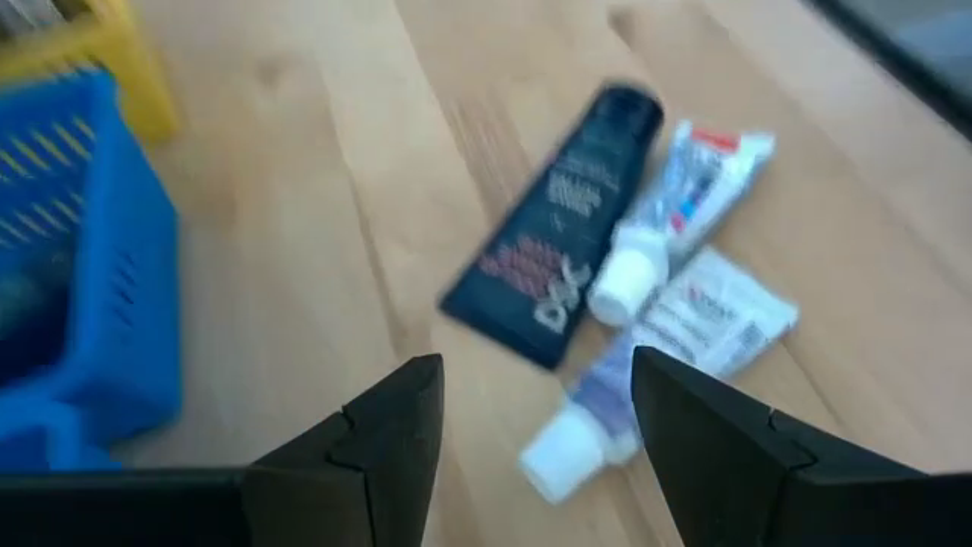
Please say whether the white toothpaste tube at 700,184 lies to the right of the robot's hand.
yes
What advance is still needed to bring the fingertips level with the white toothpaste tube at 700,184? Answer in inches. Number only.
2.8
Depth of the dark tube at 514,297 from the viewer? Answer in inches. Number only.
6.5
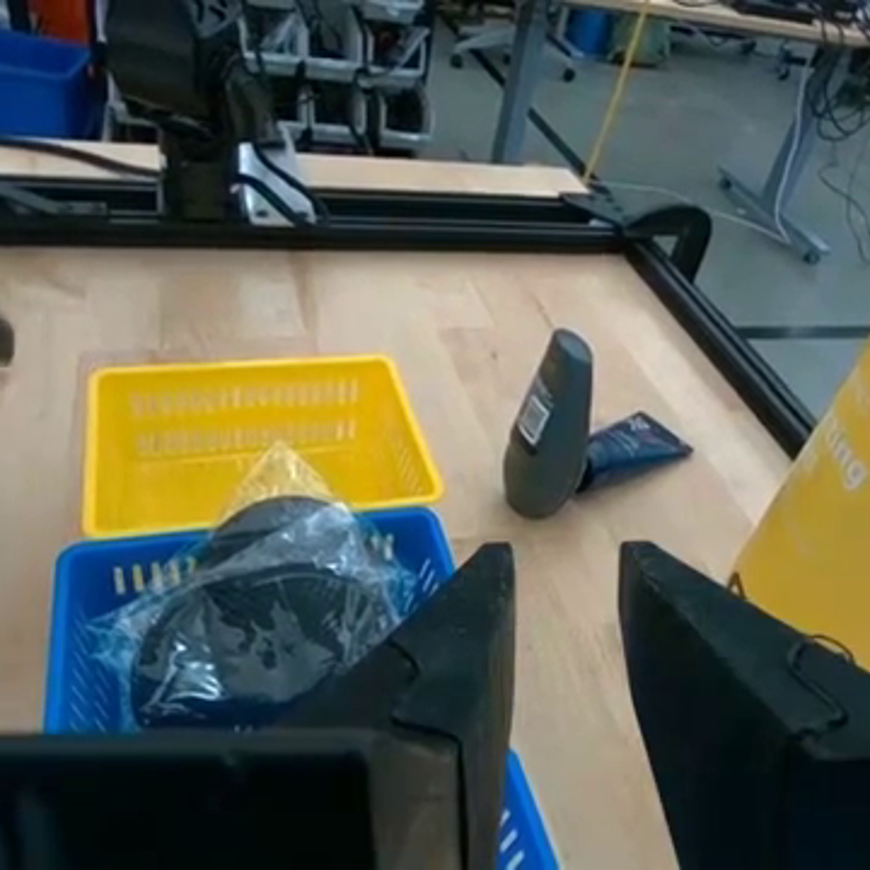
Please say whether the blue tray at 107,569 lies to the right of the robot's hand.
no
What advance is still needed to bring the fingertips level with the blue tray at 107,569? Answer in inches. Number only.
6.8
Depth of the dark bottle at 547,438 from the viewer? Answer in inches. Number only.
15.8
